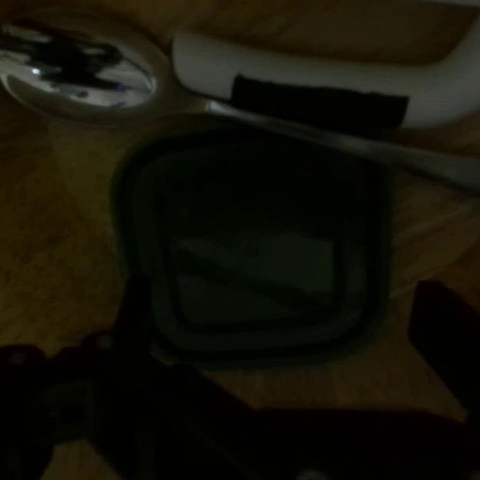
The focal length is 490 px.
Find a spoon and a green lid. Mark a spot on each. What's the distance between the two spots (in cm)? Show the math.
Spoon: at (291, 127), depth ~ 14.9 cm
Green lid: at (251, 267), depth ~ 17.2 cm
Difference across the image ~ 4.5 cm
Depth difference = 17.2 - 14.9 = 2.3 cm
Total distance = sqrt(difference across the image**2 + depth difference**2) = sqrt(4.5**2 + 2.3**2) = 5.1 cm
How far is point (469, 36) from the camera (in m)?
0.129
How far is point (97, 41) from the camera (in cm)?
14.4
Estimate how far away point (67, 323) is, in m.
0.178
